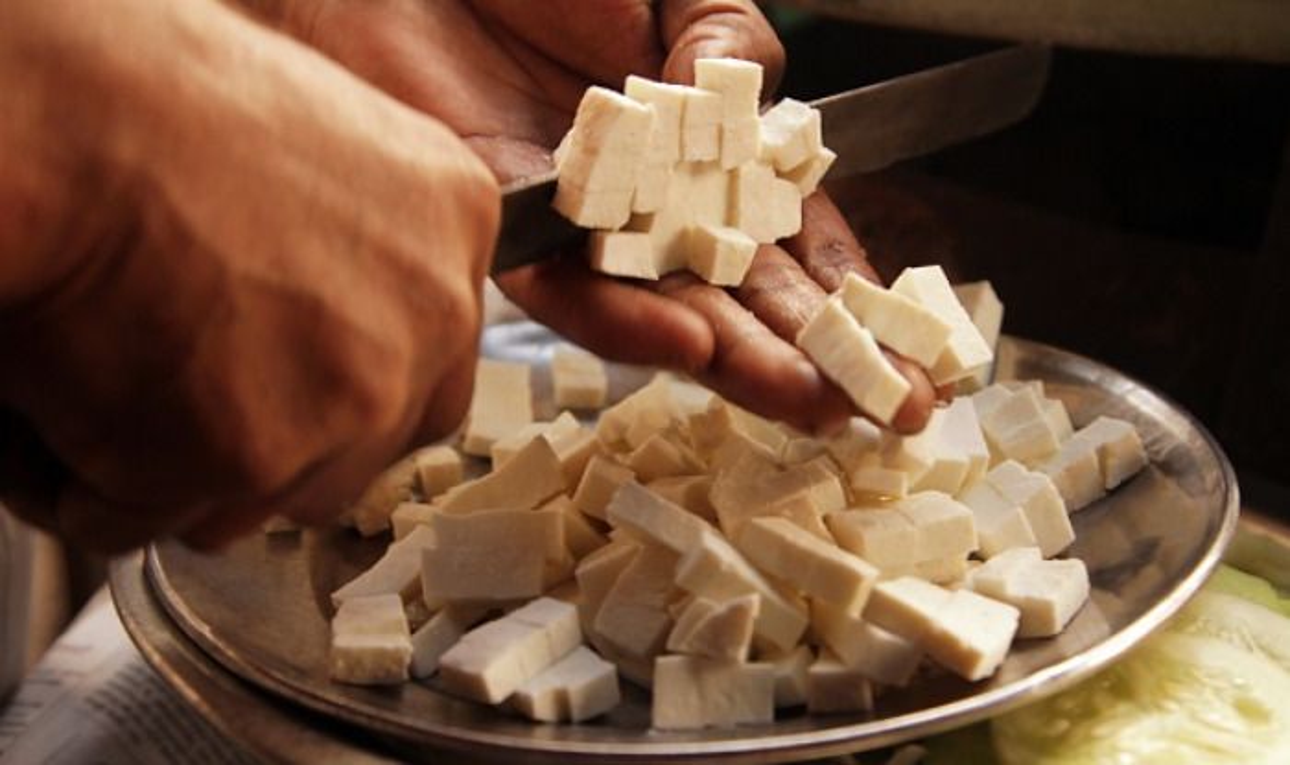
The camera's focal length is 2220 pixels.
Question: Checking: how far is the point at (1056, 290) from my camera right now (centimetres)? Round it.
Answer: 75

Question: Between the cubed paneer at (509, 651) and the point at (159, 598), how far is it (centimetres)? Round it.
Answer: 10

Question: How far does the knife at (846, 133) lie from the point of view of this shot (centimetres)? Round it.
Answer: 62

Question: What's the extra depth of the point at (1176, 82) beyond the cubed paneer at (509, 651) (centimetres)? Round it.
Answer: 25

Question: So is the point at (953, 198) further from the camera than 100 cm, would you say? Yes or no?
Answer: No.

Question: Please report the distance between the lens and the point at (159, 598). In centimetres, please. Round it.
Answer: 57

